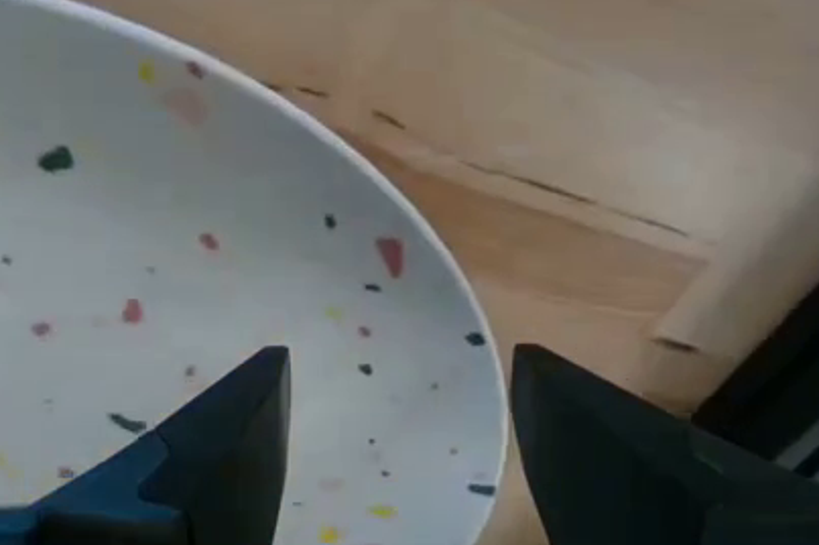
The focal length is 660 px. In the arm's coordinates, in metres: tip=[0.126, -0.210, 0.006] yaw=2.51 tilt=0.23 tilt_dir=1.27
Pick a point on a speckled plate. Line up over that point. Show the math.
Speckled plate: at (19, 214)
Spot straight below the gripper: (395, 333)
Offset right in the image ≈ -0.060 m
Offset up in the image ≈ 0.026 m
Image right, in the arm's axes = (cos(yaw), sin(yaw)) = (cos(2.51), sin(2.51)) = (-0.807, 0.590)
Image up, in the arm's axes = (-sin(yaw), cos(yaw)) = (-0.590, -0.807)
Move = offset right × image right + offset up × image up = -0.060 × (-0.807, 0.590) + 0.026 × (-0.590, -0.807) = (0.033, -0.056) m
Goal = tip + move = (0.126, -0.210) + (0.033, -0.056) = (0.159, -0.266) m
Distance to move = √(0.033² + (-0.056)²) = 0.065 m
Lined up to begin with (within 0.02 m)? 0.065 ≥ 0.02, so no
